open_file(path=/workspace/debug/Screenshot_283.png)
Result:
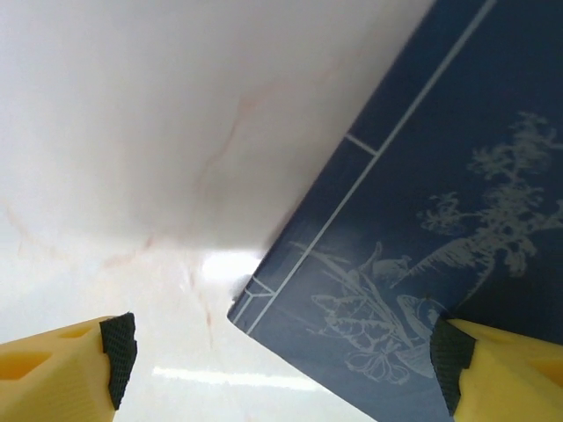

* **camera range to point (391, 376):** 0.108 meters
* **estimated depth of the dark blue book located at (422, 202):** 0.087 meters
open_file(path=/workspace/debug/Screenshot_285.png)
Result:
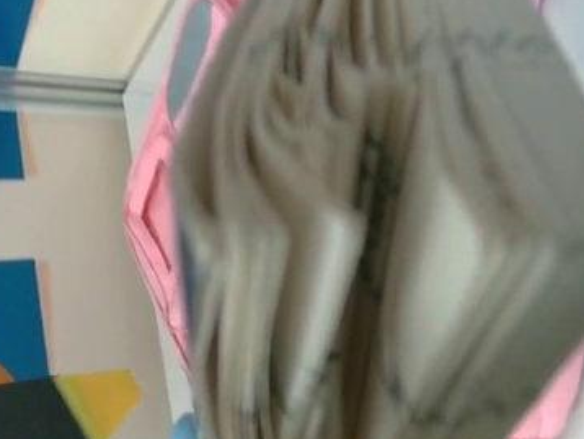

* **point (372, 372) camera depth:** 0.053 meters
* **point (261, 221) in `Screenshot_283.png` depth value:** 0.103 meters
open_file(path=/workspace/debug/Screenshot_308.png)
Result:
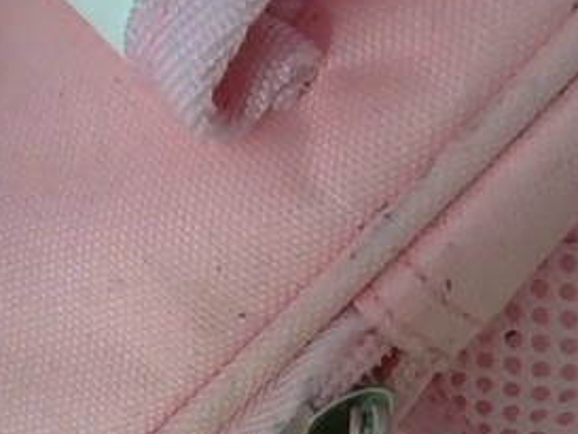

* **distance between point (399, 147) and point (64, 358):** 0.047 meters
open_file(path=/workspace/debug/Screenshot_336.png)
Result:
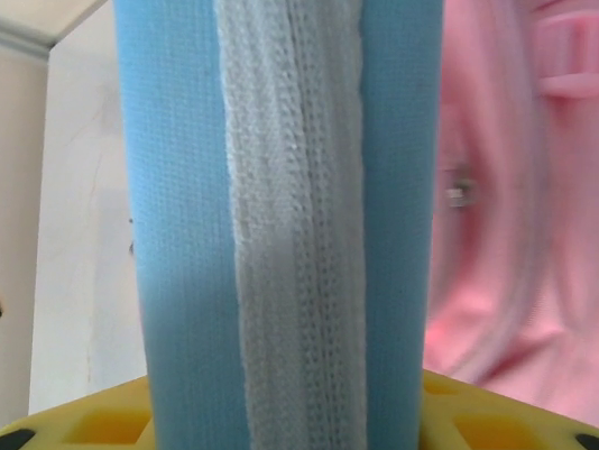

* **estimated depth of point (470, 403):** 0.073 meters
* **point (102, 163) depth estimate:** 0.576 meters
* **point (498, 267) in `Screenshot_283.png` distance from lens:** 0.087 meters
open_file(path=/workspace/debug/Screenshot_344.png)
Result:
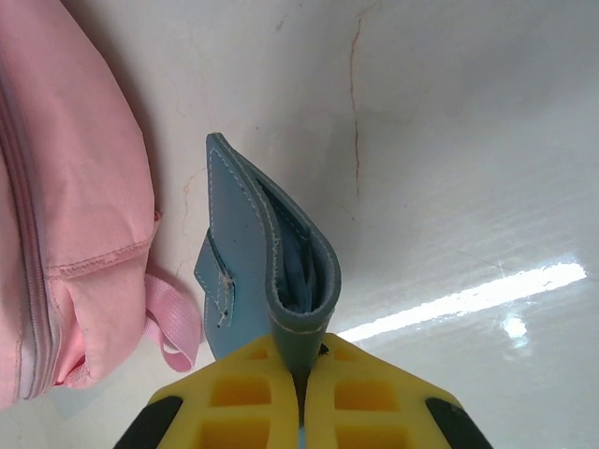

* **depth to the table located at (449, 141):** 0.142 meters
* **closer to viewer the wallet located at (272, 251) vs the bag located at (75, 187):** the wallet
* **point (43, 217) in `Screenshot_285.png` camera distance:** 0.846 meters
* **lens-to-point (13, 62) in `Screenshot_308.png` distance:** 0.110 meters
